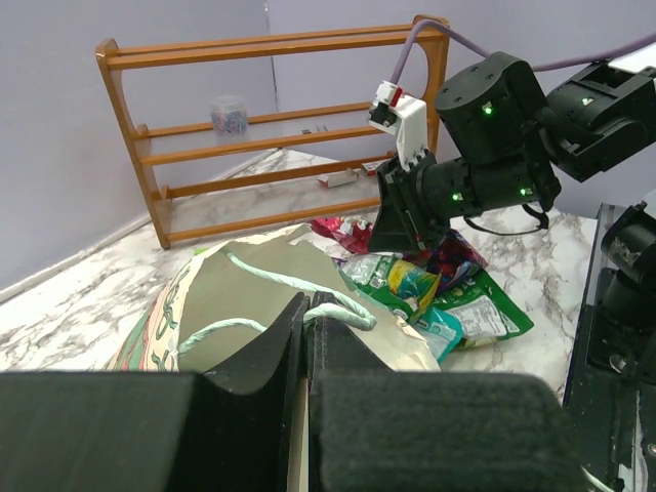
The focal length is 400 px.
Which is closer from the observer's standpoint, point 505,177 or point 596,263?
point 505,177

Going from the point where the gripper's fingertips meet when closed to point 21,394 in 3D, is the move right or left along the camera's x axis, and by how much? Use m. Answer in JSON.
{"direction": "left", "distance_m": 0.018}

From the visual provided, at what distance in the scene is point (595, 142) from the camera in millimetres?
298

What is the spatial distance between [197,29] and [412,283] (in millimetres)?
644

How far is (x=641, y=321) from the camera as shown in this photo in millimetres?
472

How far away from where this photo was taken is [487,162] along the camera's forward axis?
1.094ft

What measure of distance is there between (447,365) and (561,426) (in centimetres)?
46.3

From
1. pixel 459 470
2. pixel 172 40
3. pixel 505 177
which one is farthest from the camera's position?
pixel 172 40

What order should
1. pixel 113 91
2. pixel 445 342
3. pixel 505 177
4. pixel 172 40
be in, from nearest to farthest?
1. pixel 505 177
2. pixel 445 342
3. pixel 113 91
4. pixel 172 40

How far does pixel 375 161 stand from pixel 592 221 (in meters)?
0.426

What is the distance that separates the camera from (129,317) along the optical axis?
543 mm

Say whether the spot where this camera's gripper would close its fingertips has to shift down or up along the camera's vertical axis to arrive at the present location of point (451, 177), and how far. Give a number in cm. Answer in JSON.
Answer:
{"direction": "up", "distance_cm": 8.6}

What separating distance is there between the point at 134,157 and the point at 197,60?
0.162 m

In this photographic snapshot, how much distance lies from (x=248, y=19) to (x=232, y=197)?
15.16 inches

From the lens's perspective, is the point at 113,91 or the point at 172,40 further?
the point at 172,40

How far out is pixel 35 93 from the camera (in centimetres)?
56.6

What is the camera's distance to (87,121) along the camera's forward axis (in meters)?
0.635

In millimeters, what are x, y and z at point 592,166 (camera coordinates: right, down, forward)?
(207, -67, 315)

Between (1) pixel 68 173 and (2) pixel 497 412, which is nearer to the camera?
(2) pixel 497 412

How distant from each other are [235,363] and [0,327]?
2.061 feet

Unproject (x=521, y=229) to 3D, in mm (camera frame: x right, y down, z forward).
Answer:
(325, -38, 686)

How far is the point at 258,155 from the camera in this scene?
972mm

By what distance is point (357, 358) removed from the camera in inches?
3.32

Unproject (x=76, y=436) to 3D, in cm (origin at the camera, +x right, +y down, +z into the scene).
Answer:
(-1.9, 1.4, 3.0)

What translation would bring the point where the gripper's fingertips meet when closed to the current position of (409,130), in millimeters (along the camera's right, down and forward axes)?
(82, -135, 237)

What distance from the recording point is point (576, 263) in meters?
0.606

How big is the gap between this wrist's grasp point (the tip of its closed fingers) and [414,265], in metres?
0.326
